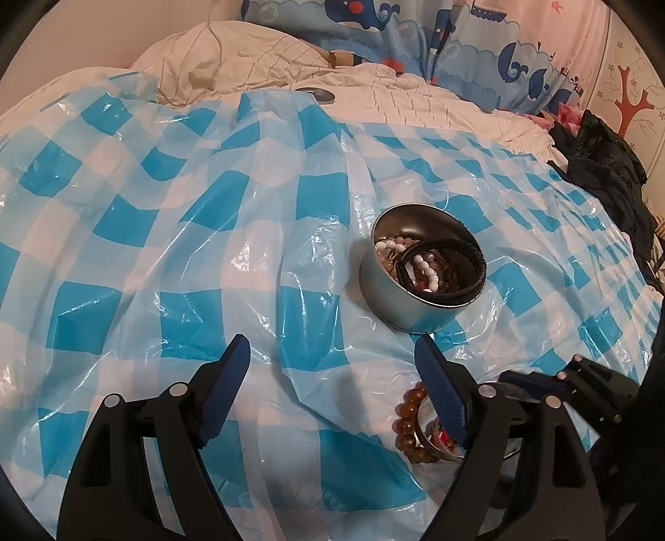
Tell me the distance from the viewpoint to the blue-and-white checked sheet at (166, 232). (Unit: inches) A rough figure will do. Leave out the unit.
7
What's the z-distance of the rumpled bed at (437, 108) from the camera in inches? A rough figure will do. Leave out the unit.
23
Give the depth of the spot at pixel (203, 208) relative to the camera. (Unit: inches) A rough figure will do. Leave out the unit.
7
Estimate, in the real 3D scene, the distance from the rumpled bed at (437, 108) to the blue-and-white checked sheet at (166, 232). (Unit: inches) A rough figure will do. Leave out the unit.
29
